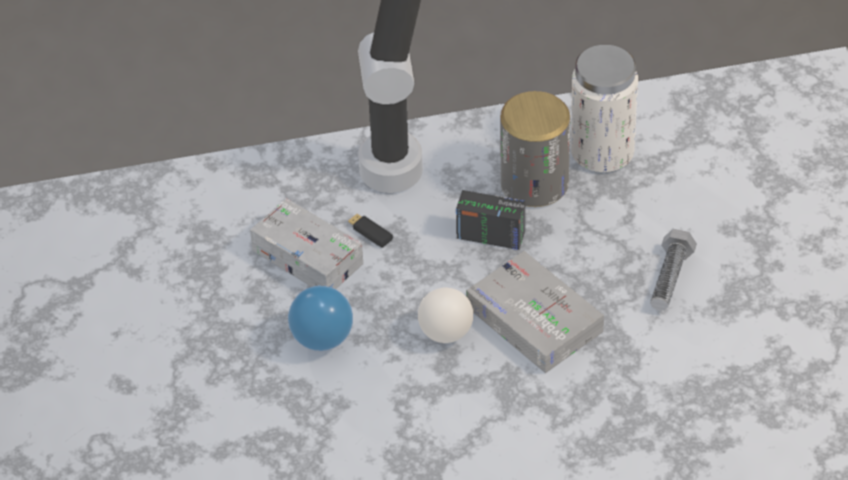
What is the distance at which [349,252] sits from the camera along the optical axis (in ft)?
8.85

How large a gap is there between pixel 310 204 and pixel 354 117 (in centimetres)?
128.2

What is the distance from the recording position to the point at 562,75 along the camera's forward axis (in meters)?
4.12

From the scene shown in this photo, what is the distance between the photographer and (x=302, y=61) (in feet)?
13.62

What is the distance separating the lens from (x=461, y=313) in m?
2.62

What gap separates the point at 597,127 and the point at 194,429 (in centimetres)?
54.4

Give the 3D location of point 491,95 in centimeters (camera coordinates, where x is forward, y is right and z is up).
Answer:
(408.8, 10.7, 22.9)

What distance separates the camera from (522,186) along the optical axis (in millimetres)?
2754

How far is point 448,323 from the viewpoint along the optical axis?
8.584 ft

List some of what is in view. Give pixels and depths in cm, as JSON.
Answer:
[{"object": "plug", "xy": [371, 230], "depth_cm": 274.9}, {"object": "box", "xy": [535, 311], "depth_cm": 264.4}]

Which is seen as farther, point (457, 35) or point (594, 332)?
point (457, 35)

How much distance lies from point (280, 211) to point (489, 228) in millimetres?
222

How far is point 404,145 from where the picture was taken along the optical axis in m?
2.77

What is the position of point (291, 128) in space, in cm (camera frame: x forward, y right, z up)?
(405.1, -20.8, 17.5)

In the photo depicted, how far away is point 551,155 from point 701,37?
58.96 inches

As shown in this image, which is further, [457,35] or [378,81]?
[457,35]

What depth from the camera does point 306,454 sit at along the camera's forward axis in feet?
8.41

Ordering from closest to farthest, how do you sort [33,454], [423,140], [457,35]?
[33,454] < [423,140] < [457,35]
